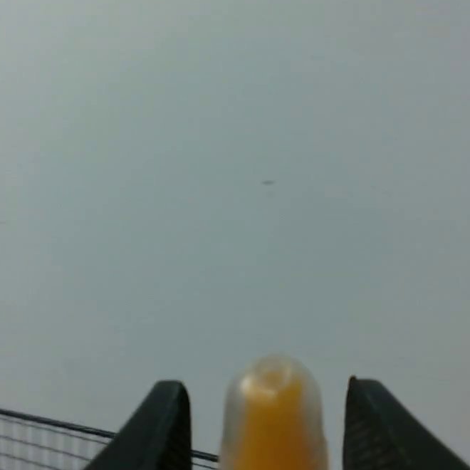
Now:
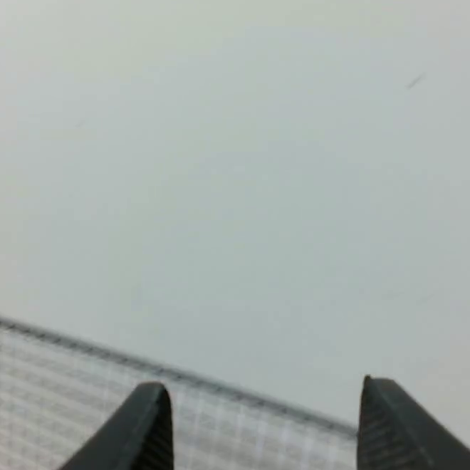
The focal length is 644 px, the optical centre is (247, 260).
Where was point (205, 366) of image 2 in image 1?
hidden
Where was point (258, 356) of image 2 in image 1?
hidden
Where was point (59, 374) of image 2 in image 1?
[8, 442]
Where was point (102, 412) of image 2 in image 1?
out of view
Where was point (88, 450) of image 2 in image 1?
on the gripper
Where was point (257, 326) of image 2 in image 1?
hidden
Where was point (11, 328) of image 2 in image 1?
out of view
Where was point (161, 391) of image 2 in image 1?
on the gripper
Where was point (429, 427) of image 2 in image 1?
on the gripper
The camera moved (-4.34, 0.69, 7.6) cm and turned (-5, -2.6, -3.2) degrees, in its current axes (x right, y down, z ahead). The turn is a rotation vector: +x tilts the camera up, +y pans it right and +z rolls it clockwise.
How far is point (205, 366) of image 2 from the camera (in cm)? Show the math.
In image 1: hidden, so can't triangulate
Depth by eye: about 51.3 cm
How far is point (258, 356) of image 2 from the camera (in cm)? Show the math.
In image 1: hidden, so can't triangulate
Depth by eye: about 48.4 cm
